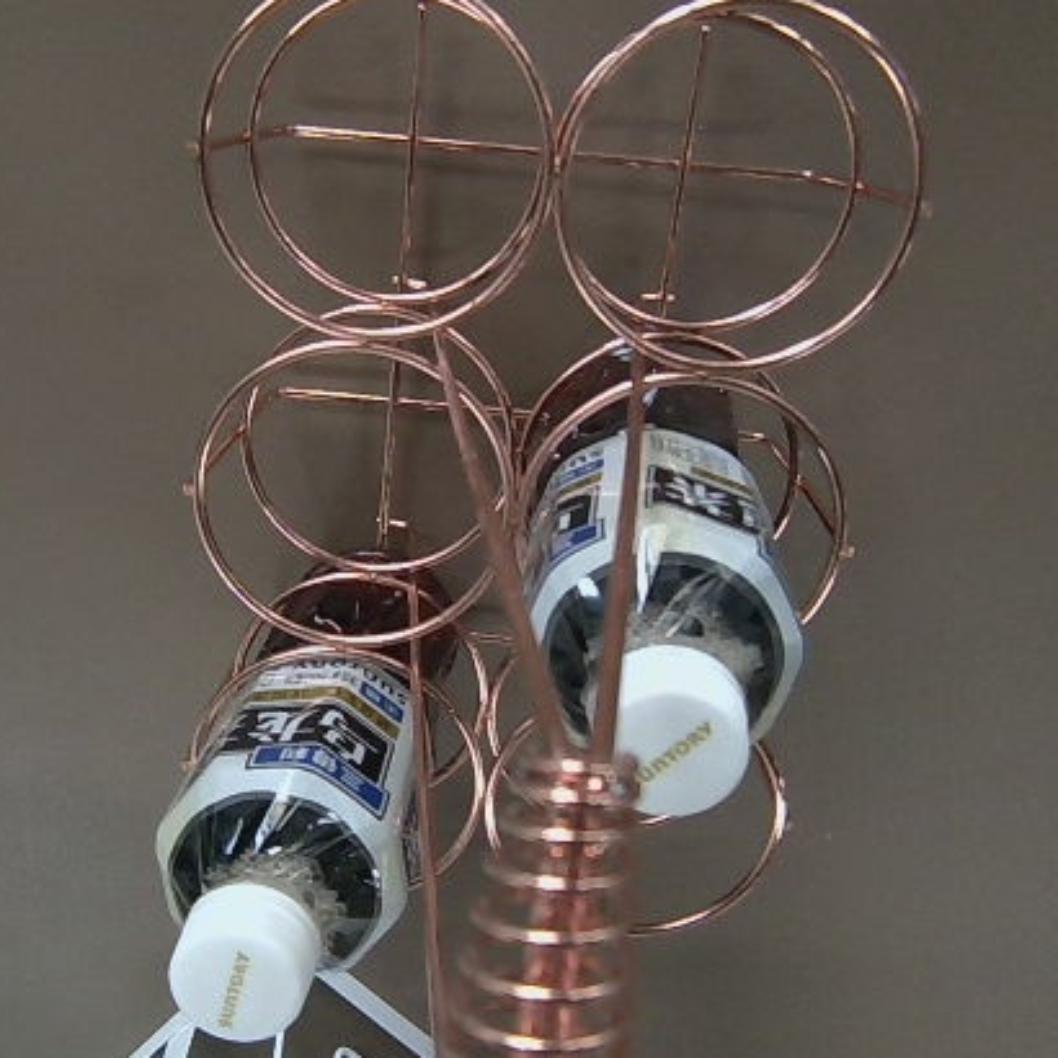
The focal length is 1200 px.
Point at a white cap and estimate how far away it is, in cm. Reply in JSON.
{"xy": [249, 945], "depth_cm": 27.3}
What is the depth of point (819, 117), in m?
0.401
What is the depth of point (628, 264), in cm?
42.1
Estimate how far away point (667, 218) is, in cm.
41.5
